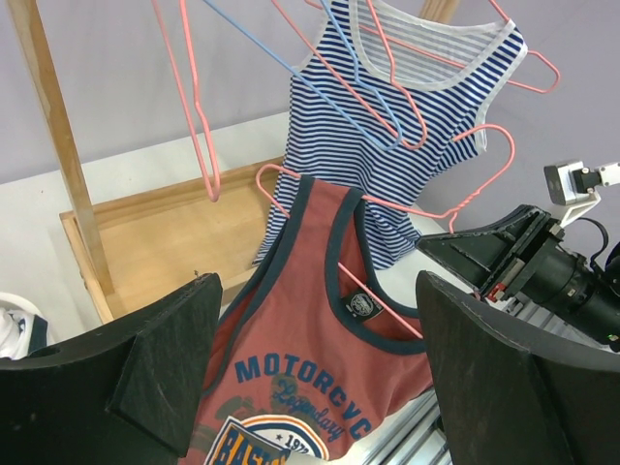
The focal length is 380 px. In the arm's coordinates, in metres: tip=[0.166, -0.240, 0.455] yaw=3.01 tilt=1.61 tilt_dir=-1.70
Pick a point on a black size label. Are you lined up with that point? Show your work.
Black size label: at (362, 307)
Where the gripper would land if lowered straight down: below the image
Gap right in the image ≈ 0.113 m
Gap up in the image ≈ 0.143 m
Image right, in the arm's axes = (cos(yaw), sin(yaw)) = (cos(3.01), sin(3.01)) = (-0.991, 0.131)
Image up, in the arm's axes = (-sin(yaw), cos(yaw)) = (-0.131, -0.991)
Move = gap right × image right + gap up × image up = 0.113 × (-0.991, 0.131) + 0.143 × (-0.131, -0.991) = (-0.131, -0.127) m
New position = tip + move = (0.166, -0.240) + (-0.131, -0.127) = (0.035, -0.367) m
Length of the move = √((-0.131)² + (-0.127)²) = 0.182 m
Lined up (within 0.02 m)? 0.182 ≥ 0.02, so no
